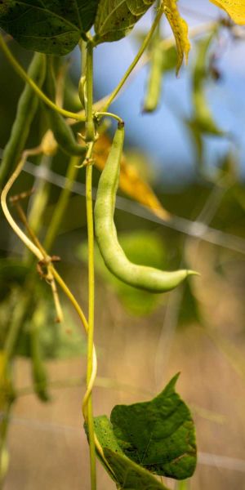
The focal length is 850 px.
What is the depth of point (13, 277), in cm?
73.5
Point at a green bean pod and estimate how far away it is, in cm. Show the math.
Location: (109, 232)
Opposite edges: (119, 122), (145, 289)
Size in the image = √((145 − 119)² + (289 − 122)²) = 169 px
Real size ≈ 9.5 cm
Distance = focal length × real size / size in the image = 850 × 9.5 / 169 = 47.8 cm
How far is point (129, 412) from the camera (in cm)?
47.0
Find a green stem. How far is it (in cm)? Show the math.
Location: (89, 95)
Opposite edges: (89, 42), (90, 140)
Size in the image = √((90 − 89)² + (140 − 42)²) = 98 px
Real size ≈ 5.8 cm
Distance = focal length × real size / size in the image = 850 × 5.8 / 98 = 50.3 cm
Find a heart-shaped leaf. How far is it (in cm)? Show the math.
Location: (158, 434)
Opposite edges: (133, 404), (191, 474)
Size in the image = √((191 − 133)² + (474 − 404)²) = 91 px
Real size ≈ 5.0 cm
Distance = focal length × real size / size in the image = 850 × 5.0 / 91 = 46.7 cm
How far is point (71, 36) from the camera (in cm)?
50.5
